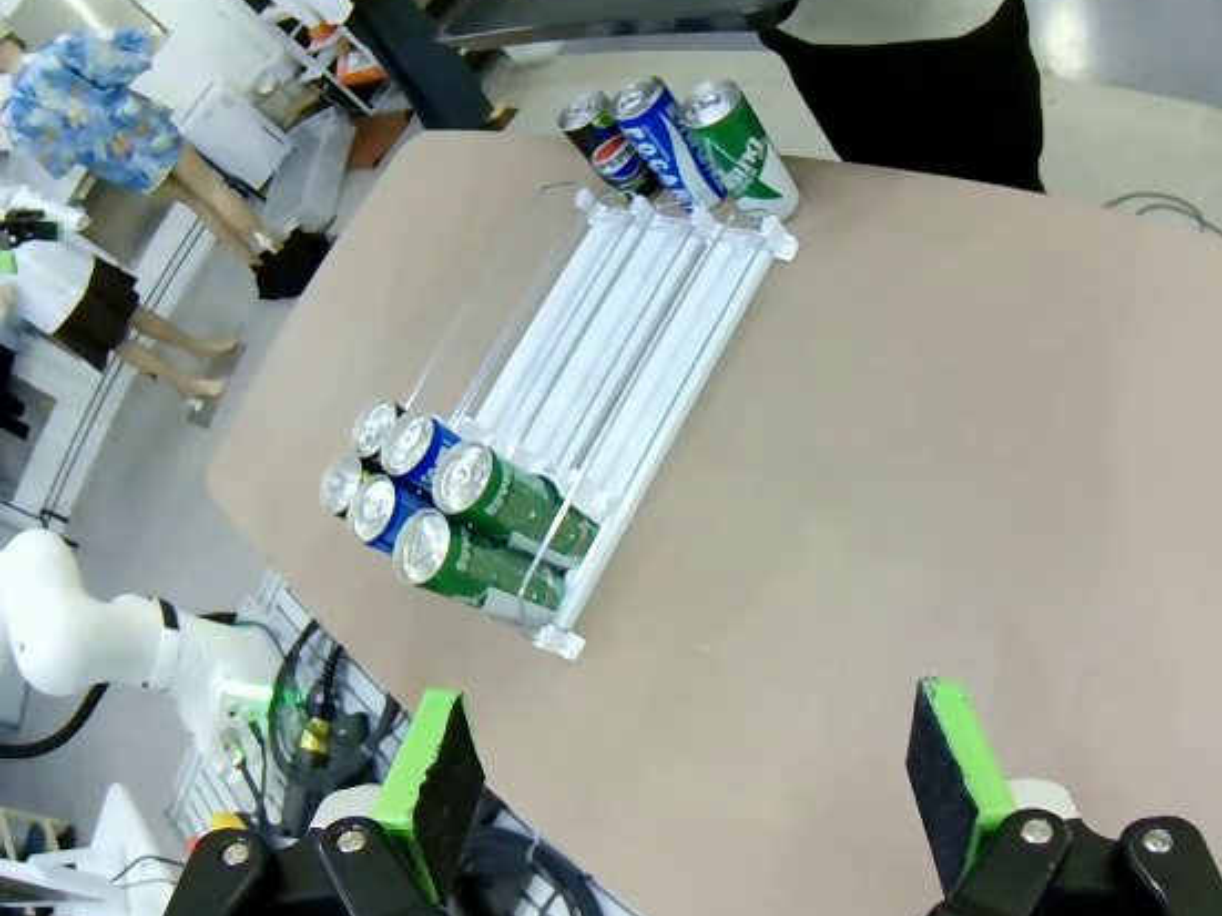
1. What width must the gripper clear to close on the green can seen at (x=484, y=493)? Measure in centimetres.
4.9 centimetres
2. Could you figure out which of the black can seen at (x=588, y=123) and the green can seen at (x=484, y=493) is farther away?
The black can
